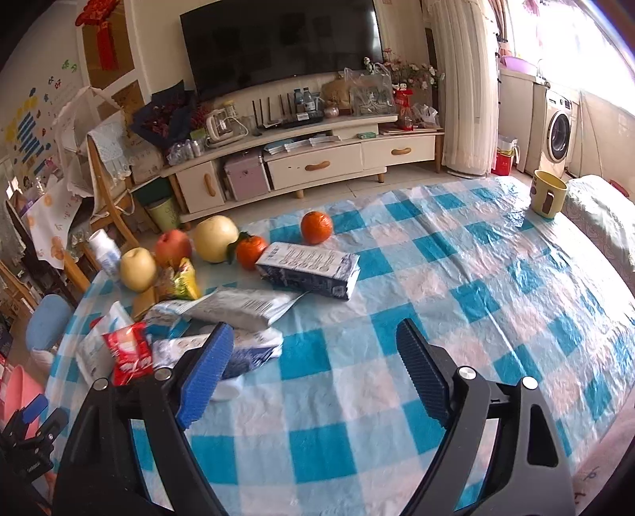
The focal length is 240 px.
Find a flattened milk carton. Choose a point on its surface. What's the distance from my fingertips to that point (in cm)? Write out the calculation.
Where the fingertips would meet: at (315, 326), depth ≈ 12.9 cm
Flattened milk carton: at (309, 270), depth ≈ 29.8 cm
Ahead = object depth - fingertip depth = 29.8 - 12.9 = 16.9 cm
Right of the fingertips ≈ -0.6 cm
Down from the fingertips ≈ -2.3 cm
Straight-line distance = sqrt(ahead^2 + right^2 + down^2) = sqrt(16.9^2 + (-0.6)^2 + (-2.3)^2) = 17.1 cm
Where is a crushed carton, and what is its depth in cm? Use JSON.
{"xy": [253, 349], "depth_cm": 21.3}
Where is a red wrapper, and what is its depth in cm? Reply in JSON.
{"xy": [128, 353], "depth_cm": 23.0}
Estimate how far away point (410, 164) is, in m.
1.600
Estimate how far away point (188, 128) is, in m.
1.190
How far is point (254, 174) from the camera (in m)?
1.269
